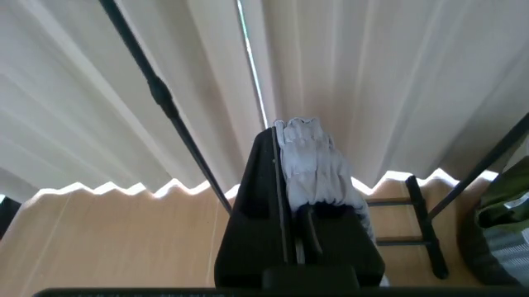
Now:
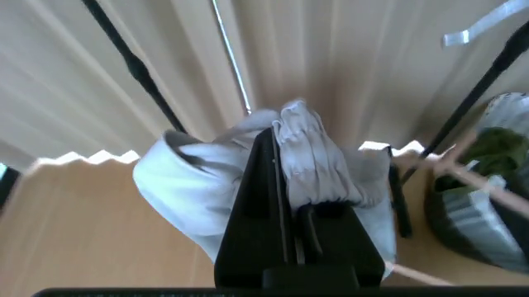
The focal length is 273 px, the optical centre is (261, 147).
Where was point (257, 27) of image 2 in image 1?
[284, 52]
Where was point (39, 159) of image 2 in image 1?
[41, 190]
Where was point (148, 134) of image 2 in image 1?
[158, 166]
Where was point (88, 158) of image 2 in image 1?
[93, 189]
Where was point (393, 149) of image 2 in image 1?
[418, 179]
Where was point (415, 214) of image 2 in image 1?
[448, 252]
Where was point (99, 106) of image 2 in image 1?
[110, 134]
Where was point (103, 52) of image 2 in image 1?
[120, 78]
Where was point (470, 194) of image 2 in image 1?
[523, 231]
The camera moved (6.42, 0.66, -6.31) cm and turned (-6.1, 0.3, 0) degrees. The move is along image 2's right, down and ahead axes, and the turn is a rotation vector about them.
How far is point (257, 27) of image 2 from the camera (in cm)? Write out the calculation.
In image 1: (284, 52)
Lens distortion: small
Without the rotation = (284, 52) rotated by (6.1, -0.3, 0) degrees = (284, 18)
Disparity in x = 284 - 257 = 27 px
Pixels from centre = 284 - 261 = 23 px
Depth = (focal length · move right - pixels from centre · move ahead) / disparity = (273 · 6.42 - 23 · (-6.31)) / 27 = (1752.66 - (-145.13)) / 27 = 1897.79 / 27 = 70.3 cm
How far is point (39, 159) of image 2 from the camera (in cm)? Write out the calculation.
In image 1: (41, 190)
Lens distortion: small
Without the rotation = (41, 190) rotated by (6.1, -0.3, 0) degrees = (41, 161)
Disparity in x = 41 - 39 = 2 px, too small to triangulate
Depth by eye ≈ 157.9 cm
